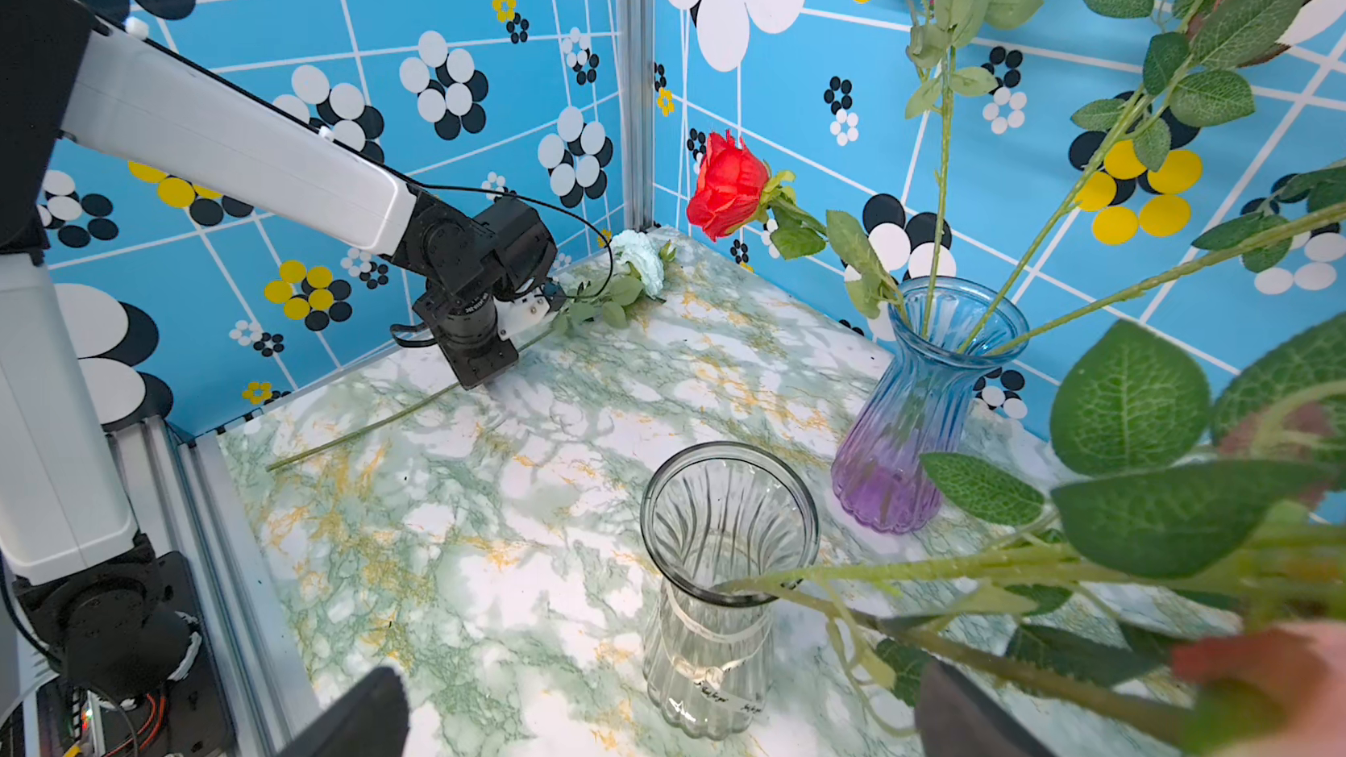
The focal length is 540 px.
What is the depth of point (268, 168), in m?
0.350
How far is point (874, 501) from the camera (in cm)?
50.5
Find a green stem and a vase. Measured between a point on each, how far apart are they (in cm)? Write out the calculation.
Green stem: pixel (1275, 232), depth ≈ 26.2 cm
Vase: pixel (910, 424), depth ≈ 45.4 cm
Gap in the image plane ≈ 13.1 cm
Depth gap = 45.4 − 26.2 = 19.2 cm
Total distance = √(gap in the image plane² + depth gap²) = √(13.1² + 19.2²) = 23.2 cm
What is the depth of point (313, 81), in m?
0.570
